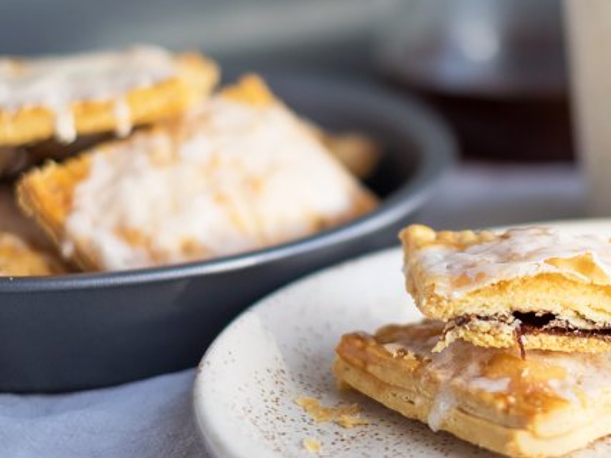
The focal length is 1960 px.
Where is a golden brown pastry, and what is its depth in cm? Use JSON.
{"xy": [195, 188], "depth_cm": 58.0}
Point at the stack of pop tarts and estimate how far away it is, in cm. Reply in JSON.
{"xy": [531, 338], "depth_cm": 48.8}
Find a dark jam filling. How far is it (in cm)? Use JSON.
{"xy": [570, 331], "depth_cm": 49.2}
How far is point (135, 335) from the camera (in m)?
0.544
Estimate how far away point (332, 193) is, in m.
0.606
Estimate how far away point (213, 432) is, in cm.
47.0
